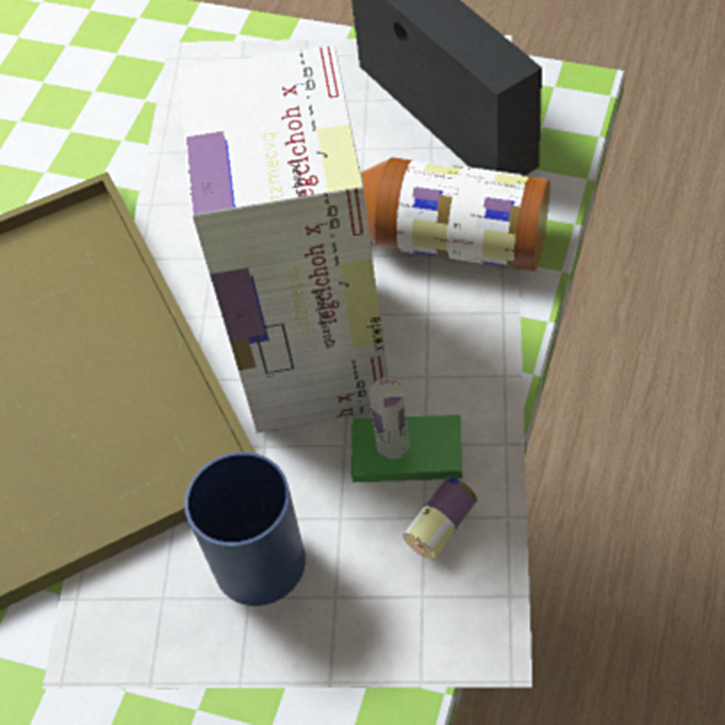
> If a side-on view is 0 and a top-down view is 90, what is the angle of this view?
Around 56°.
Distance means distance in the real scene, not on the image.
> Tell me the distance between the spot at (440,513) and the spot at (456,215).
Around 22.7 centimetres.
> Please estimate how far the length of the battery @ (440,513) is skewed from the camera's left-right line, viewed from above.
Around 53°.
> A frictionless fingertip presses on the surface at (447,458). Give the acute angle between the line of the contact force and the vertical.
Around 0°.
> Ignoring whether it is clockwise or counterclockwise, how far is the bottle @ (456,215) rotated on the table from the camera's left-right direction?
Around 15°.
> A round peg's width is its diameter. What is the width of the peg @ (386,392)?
Around 2.2 centimetres.
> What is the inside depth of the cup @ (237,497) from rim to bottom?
Around 8.7 centimetres.
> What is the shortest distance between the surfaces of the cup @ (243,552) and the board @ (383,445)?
Around 5.2 centimetres.
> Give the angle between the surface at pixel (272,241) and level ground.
Around 90°.
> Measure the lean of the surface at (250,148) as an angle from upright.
Around 90°.
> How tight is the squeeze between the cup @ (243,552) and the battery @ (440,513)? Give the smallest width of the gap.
Around 6.5 centimetres.
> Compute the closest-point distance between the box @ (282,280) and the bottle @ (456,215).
Around 1.4 centimetres.
